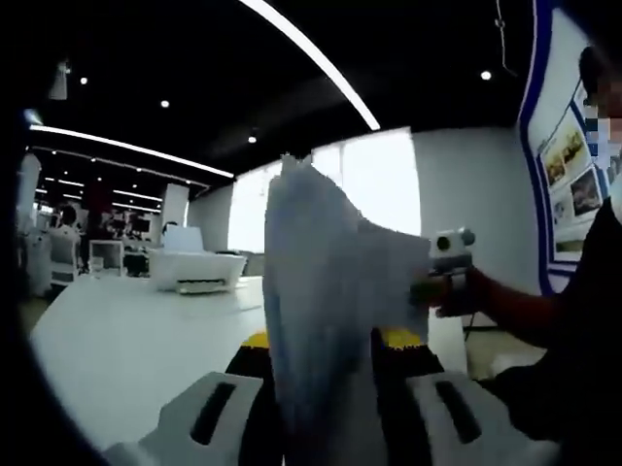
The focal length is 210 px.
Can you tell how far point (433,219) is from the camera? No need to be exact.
approx. 2.2 m

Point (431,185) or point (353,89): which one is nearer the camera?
point (353,89)

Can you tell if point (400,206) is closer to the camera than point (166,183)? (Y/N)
Y

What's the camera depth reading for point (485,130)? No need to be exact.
approx. 1.8 m

